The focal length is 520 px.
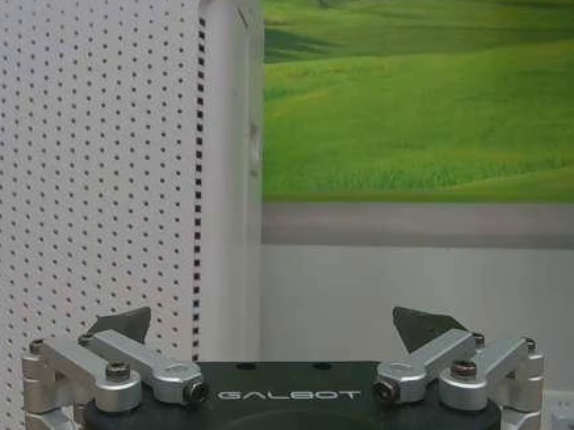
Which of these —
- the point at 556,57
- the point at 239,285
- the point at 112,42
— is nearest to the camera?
the point at 112,42

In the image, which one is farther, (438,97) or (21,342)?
(438,97)

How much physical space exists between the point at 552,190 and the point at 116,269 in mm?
812

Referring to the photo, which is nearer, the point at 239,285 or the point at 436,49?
the point at 239,285

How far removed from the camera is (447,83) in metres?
1.00

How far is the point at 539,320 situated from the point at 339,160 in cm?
47.0

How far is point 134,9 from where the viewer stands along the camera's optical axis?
1.721 ft

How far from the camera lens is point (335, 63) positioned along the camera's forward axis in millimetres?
1024

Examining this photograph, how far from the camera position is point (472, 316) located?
0.99m

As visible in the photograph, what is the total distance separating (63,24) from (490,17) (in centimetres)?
79.3

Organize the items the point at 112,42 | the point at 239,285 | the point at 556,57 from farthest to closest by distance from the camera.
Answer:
the point at 556,57
the point at 239,285
the point at 112,42

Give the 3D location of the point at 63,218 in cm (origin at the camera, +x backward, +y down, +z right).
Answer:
(-53.3, 0.4, -23.8)

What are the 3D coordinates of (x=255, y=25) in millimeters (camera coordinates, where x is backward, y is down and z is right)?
(-694, -259, -43)

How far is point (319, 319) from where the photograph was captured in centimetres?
103.2

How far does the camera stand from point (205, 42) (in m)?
0.53

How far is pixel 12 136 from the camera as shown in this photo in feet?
1.77

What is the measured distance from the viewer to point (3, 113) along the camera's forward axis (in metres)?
0.54

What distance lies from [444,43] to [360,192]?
326mm

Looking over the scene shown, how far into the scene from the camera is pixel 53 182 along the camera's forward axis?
1.755 ft

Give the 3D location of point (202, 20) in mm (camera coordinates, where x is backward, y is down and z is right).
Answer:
(-526, -203, -88)

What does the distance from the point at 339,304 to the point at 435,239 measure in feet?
0.73

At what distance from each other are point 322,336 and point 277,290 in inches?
4.91
